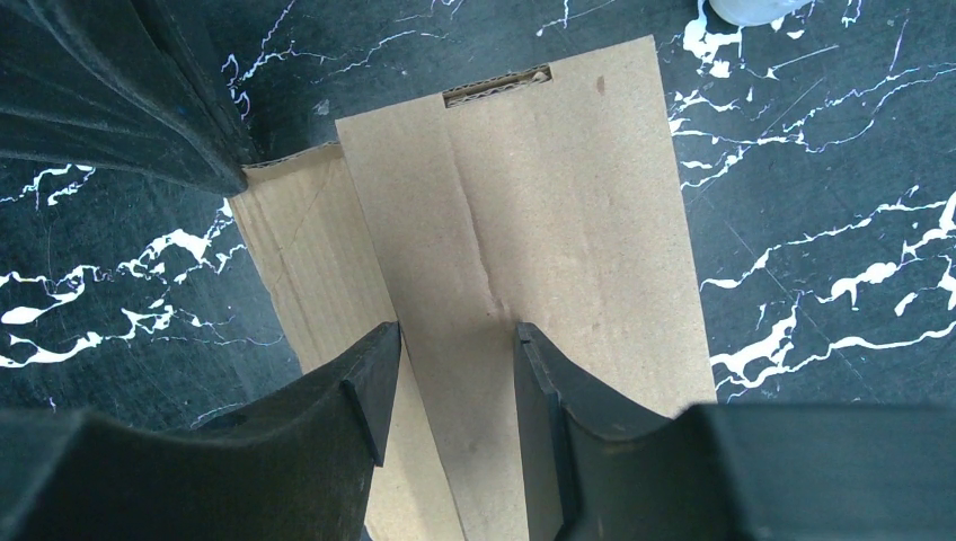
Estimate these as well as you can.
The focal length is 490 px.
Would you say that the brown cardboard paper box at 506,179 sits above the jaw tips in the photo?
yes
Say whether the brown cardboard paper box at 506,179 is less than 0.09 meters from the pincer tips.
yes
